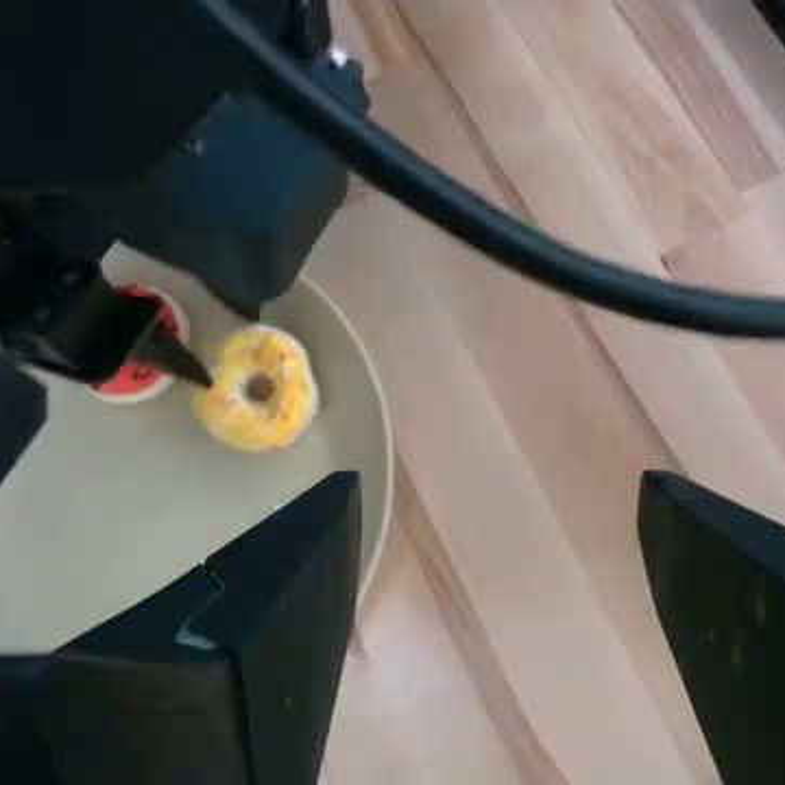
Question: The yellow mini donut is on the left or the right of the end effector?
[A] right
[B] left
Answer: B

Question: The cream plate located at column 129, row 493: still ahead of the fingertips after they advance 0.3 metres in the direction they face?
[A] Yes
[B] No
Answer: B

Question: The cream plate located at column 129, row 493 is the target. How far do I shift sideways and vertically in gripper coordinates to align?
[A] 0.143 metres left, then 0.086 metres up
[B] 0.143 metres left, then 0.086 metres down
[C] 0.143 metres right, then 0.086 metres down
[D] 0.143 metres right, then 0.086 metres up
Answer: B

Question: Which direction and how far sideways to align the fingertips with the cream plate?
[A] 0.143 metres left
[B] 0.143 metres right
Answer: A

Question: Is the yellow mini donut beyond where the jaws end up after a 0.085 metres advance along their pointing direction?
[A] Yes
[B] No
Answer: A

